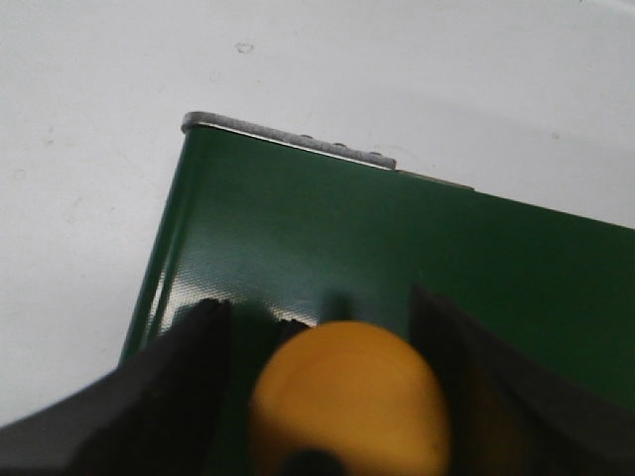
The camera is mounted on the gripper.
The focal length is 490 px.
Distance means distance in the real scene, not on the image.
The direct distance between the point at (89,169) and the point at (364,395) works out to eight inches.
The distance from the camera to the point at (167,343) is four inches.
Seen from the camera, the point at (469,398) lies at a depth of four inches.
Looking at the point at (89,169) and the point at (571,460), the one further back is the point at (89,169).
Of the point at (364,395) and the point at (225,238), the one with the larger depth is the point at (225,238).
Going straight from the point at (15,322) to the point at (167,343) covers six inches.
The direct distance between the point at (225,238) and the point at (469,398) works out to four inches.
